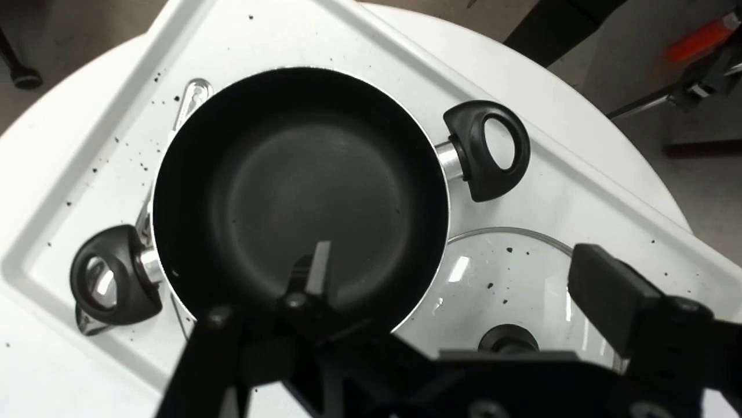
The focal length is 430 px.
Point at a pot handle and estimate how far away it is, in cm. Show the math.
Position in the image: (467, 161)
Endpoints: (465, 102), (502, 194)
Size in the image = √((502 − 465)² + (194 − 102)²) = 99 px
Physical size ≈ 8.5 cm
Distance = focal length × physical size ÷ size in the image = 430 × 8.5 ÷ 99 = 36.9 cm
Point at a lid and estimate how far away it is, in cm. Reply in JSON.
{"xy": [498, 288], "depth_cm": 45.8}
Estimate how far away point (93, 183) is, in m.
0.467
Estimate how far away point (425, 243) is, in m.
0.426
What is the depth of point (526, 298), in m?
0.457
